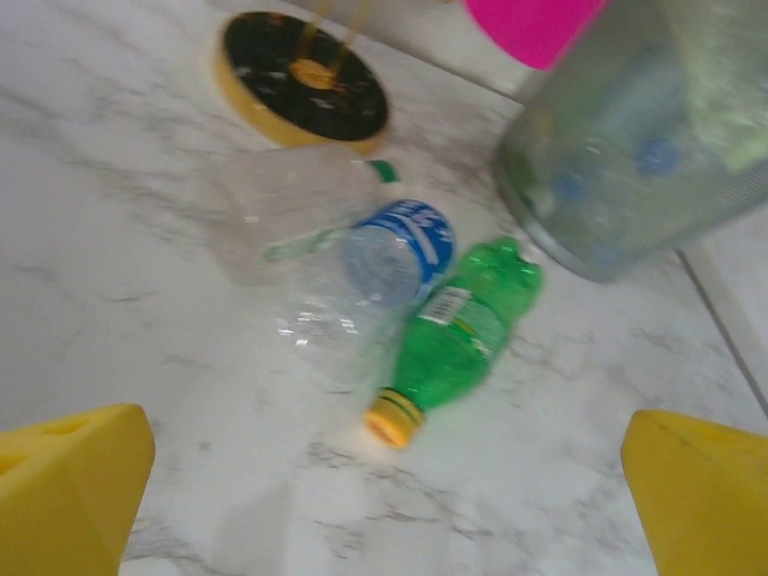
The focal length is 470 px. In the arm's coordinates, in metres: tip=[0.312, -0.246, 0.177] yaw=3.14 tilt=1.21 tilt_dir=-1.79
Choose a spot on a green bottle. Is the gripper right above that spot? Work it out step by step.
Green bottle: at (462, 325)
Going straight down, the gripper lands at: (204, 537)
Offset right in the image ≈ 0.109 m
Offset up in the image ≈ 0.115 m
Image right, in the arm's axes = (cos(yaw), sin(yaw)) = (cos(3.14), sin(3.14)) = (-1.000, 0.002)
Image up, in the arm's axes = (-sin(yaw), cos(yaw)) = (-0.002, -1.000)
Move = offset right × image right + offset up × image up = 0.109 × (-1.000, 0.002) + 0.115 × (-0.002, -1.000) = (-0.109, -0.115) m
Goal = tip + move = (0.312, -0.246) + (-0.109, -0.115) = (0.203, -0.361) m
Distance to move = √((-0.109)² + (-0.115)²) = 0.158 m
Lined up (within 0.02 m)? 0.158 ≥ 0.02, so no
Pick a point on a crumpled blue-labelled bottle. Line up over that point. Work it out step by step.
Crumpled blue-labelled bottle: at (396, 246)
Going straight down, the gripper lands at: (204, 537)
Offset right in the image ≈ 0.062 m
Offset up in the image ≈ 0.153 m
Image right, in the arm's axes = (cos(yaw), sin(yaw)) = (cos(3.14), sin(3.14)) = (-1.000, 0.002)
Image up, in the arm's axes = (-sin(yaw), cos(yaw)) = (-0.002, -1.000)
Move = offset right × image right + offset up × image up = 0.062 × (-1.000, 0.002) + 0.153 × (-0.002, -1.000) = (-0.062, -0.153) m
Goal = tip + move = (0.312, -0.246) + (-0.062, -0.153) = (0.250, -0.399) m
Distance to move = √((-0.062)² + (-0.153)²) = 0.165 m
Lined up before moving (within 0.02 m)? 0.165 ≥ 0.02, so no
